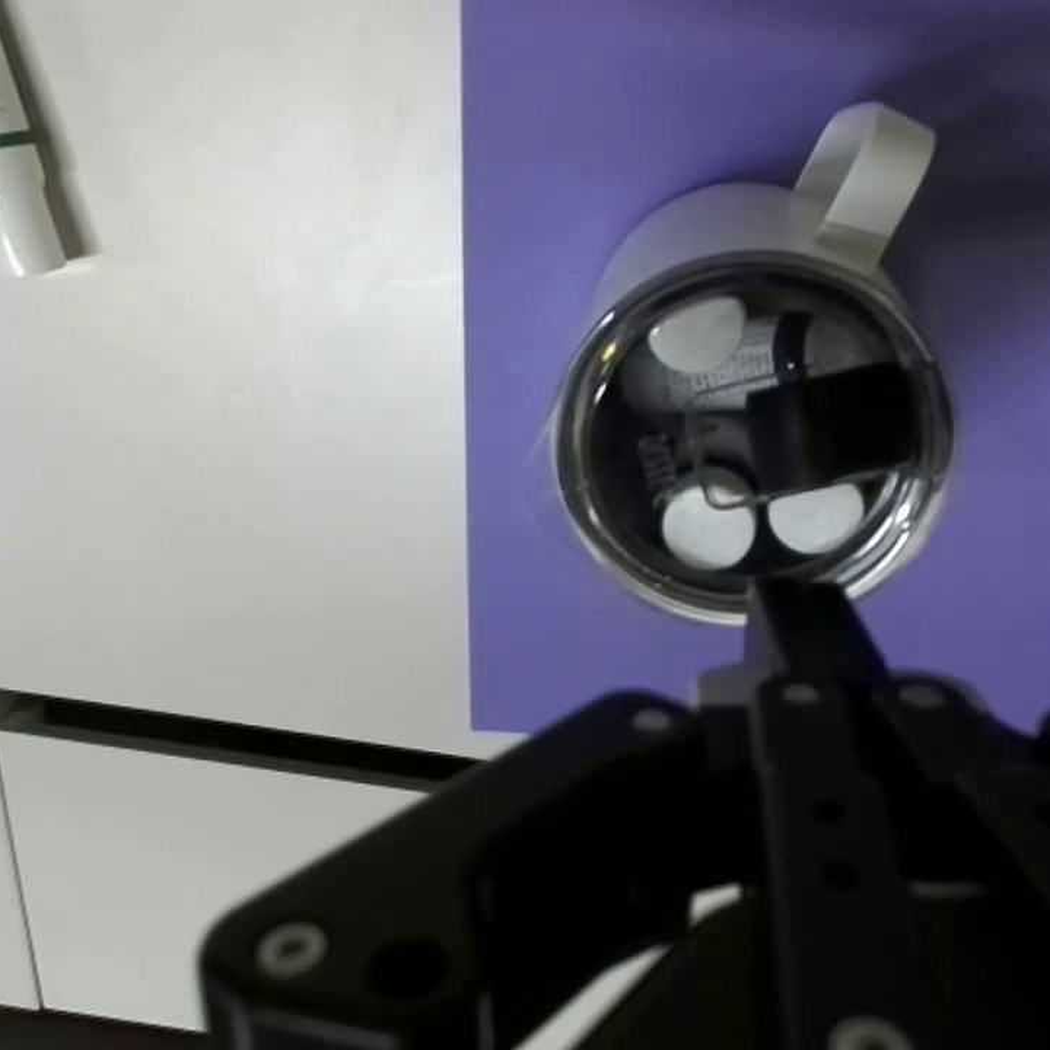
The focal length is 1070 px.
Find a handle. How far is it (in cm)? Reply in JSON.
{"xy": [872, 150], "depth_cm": 21.3}
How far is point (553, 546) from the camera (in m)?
0.35
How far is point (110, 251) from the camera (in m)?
0.32
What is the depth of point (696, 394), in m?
0.23
